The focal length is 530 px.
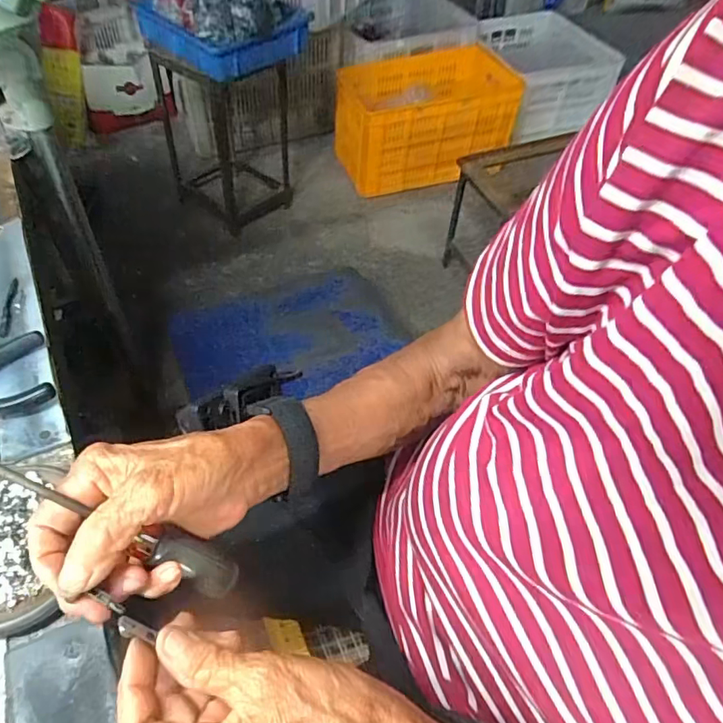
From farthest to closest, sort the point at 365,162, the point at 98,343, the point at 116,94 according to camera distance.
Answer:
the point at 116,94
the point at 365,162
the point at 98,343

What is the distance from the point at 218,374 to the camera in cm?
112.0

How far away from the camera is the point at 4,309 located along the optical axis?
43.9cm

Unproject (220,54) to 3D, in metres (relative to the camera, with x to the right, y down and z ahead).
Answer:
(-0.329, -0.663, 1.221)

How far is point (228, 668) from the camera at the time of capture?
0.653ft

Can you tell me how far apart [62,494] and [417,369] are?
0.24m

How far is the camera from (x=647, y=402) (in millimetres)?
234

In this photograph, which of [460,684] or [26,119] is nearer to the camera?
[460,684]

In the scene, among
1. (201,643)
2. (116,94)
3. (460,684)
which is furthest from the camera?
(116,94)

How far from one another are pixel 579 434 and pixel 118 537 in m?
0.21

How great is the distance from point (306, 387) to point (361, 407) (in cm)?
79.5

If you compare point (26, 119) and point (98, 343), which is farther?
point (98, 343)

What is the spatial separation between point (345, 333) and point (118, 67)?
5.266ft

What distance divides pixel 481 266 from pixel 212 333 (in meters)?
0.95

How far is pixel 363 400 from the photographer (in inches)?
13.41

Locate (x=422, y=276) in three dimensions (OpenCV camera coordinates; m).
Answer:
(0.141, -0.210, 1.513)

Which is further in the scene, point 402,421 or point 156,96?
point 156,96

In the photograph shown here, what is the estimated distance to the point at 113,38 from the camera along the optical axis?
221.1 centimetres

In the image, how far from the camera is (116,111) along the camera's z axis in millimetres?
2091

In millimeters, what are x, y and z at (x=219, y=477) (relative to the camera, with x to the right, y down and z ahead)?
(-70, 57, 240)

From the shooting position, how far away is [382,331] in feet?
4.12

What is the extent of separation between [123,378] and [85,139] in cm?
153.1

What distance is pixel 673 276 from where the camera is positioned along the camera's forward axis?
0.718 feet
